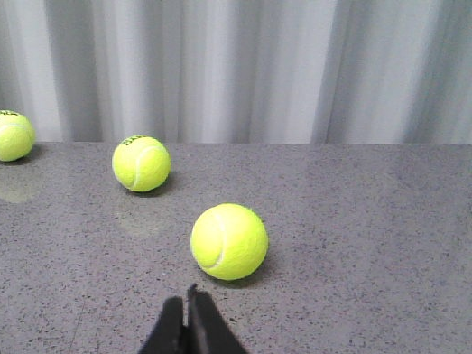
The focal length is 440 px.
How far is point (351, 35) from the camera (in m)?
0.631
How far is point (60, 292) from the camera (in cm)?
38.3
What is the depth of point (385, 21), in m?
0.612
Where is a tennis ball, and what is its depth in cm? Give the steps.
Position in the image: (228, 234)
Opposite edges: (190, 241), (267, 241)
Size in pixels = 267 - 190 = 77 px
Real size ≈ 6.6 cm
Depth = focal length × real size / size in pixels = 440 × 6.6 / 77 = 37.7 cm
